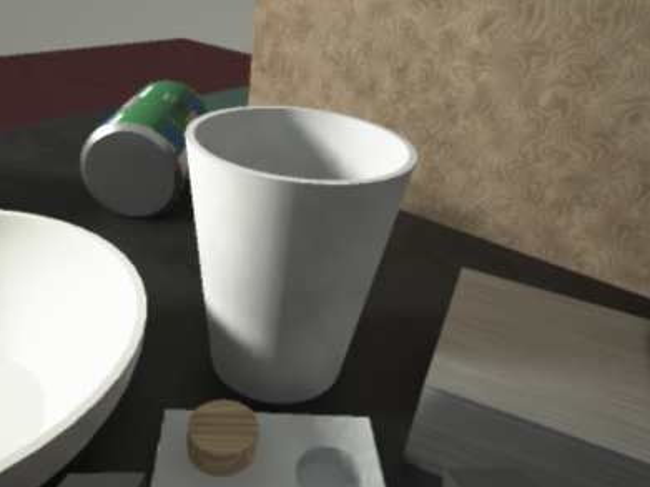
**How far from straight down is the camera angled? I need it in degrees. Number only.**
62

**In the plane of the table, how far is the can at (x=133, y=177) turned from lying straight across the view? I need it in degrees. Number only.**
89

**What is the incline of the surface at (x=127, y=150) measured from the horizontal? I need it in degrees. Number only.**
90

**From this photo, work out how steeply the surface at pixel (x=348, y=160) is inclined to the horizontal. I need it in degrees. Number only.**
83

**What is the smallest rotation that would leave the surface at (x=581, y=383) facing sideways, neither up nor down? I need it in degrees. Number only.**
90

